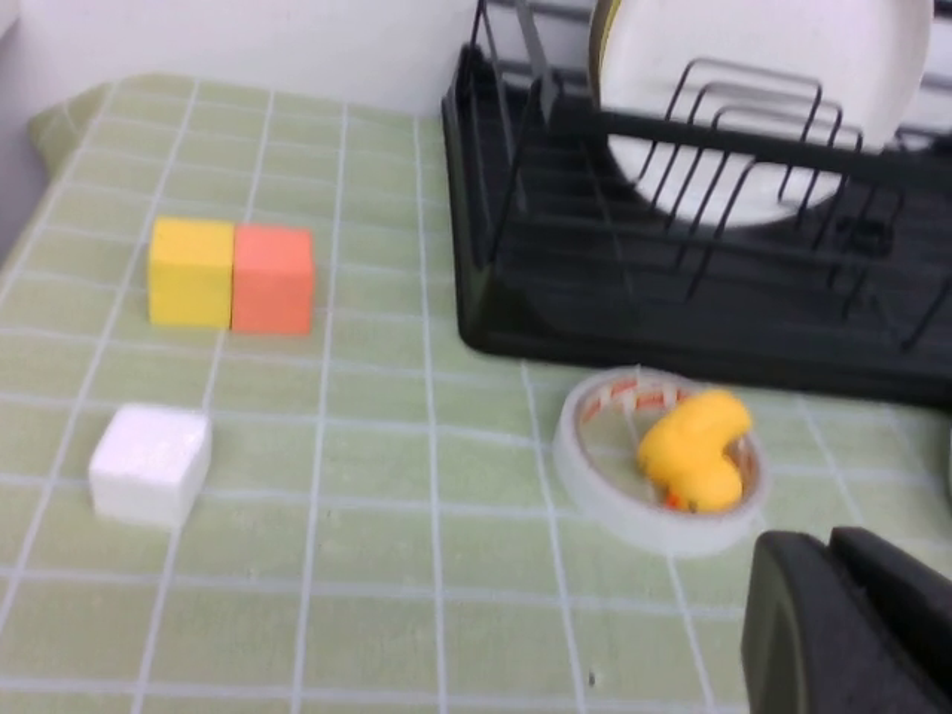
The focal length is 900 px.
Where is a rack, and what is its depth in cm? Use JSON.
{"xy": [827, 298], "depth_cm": 51.1}
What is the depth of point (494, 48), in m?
0.624
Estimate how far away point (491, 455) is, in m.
0.411
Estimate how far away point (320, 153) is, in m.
0.601
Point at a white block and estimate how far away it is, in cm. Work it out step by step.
Position in the image: (153, 452)
Edge pixels: (139, 524), (159, 407)
Size in pixels = √((159 − 139)² + (524 − 407)²) = 119 px
True size ≈ 4.5 cm
Depth = focal length × true size ÷ size in pixels = 900 × 4.5 ÷ 119 = 34.0 cm
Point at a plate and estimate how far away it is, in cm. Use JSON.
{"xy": [765, 58], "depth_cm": 52.8}
